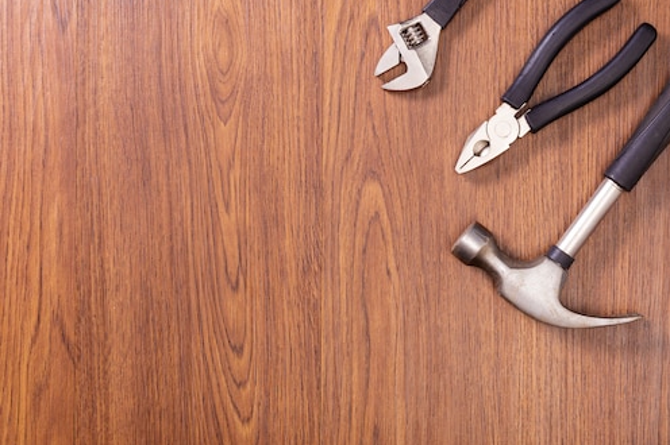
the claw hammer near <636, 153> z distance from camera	823 mm
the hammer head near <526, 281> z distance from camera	825 mm
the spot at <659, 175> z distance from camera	856 mm
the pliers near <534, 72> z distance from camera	822 mm
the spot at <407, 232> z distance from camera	852 mm
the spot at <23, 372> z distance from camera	852 mm
